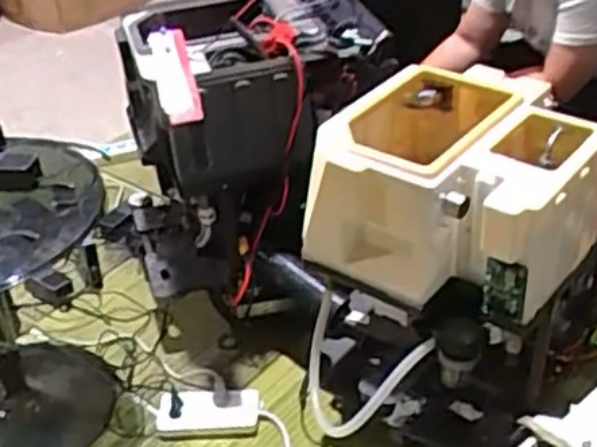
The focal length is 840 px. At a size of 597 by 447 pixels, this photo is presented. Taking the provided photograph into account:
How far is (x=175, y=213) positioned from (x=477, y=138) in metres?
0.679

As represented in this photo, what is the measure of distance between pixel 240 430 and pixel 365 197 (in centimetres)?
55.5

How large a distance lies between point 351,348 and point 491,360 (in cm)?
31.9

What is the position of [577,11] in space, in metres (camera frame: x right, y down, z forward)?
(0.476, -0.362, 1.419)

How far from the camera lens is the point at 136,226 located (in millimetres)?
1915

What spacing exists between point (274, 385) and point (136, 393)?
25.6 cm

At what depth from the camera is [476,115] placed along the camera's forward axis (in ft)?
4.580

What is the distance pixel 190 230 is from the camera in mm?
1683

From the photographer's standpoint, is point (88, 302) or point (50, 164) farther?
point (88, 302)

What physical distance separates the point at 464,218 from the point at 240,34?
22.84 inches

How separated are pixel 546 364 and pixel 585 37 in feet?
1.857

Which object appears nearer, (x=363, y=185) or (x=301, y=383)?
(x=363, y=185)

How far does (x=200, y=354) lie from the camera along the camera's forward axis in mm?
1710

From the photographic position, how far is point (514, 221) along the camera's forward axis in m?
1.092

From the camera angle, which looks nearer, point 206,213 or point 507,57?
point 206,213

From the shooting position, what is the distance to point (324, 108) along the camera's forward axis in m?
1.576

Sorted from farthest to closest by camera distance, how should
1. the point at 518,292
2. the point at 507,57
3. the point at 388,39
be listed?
the point at 507,57
the point at 388,39
the point at 518,292

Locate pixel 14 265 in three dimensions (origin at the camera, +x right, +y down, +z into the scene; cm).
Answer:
(-44.3, 6.6, 132.1)

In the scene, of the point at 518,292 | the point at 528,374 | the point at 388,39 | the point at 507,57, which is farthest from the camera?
the point at 507,57

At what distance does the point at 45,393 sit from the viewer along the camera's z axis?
1587 millimetres

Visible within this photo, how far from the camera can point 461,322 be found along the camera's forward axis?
1.222m

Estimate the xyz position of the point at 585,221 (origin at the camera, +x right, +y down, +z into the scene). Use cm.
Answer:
(41.2, -0.3, 119.3)

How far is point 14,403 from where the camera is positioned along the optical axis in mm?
1592
